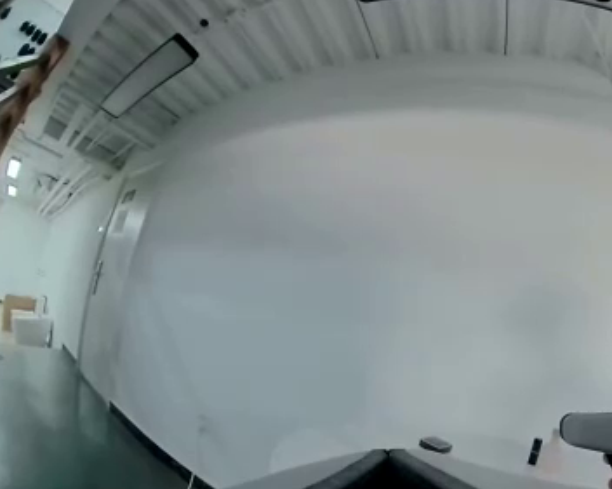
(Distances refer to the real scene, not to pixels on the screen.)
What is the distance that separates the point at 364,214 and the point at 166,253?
134.7 cm

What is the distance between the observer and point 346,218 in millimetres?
1093

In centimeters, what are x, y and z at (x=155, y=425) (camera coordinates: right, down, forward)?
(-97.6, 98.5, 131.0)

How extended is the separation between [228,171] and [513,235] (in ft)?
5.076

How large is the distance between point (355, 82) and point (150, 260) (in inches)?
66.87

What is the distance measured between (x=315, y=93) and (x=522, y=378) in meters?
1.767

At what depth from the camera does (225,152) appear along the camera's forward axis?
5.936 ft

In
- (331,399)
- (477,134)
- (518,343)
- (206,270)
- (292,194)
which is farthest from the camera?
(206,270)

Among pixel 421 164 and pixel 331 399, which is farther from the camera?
pixel 421 164

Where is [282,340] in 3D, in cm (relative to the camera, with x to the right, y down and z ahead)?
(-10.6, 37.6, 103.0)

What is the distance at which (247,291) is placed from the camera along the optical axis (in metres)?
1.226

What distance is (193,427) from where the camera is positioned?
1136 mm

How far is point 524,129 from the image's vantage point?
0.859m

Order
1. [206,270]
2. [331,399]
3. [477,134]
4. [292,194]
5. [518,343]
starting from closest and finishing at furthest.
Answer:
1. [518,343]
2. [331,399]
3. [477,134]
4. [292,194]
5. [206,270]

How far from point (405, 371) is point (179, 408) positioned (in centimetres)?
122.3

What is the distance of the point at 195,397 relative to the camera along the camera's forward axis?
118.9cm

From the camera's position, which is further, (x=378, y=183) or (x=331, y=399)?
(x=378, y=183)

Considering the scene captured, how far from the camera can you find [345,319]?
0.922m

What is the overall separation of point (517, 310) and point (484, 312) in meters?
0.109

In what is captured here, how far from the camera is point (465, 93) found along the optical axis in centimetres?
107.5

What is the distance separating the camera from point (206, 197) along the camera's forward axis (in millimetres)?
1712

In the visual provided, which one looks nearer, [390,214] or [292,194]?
[390,214]

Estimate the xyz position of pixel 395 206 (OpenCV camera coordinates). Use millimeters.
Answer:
(335, -158, 1000)
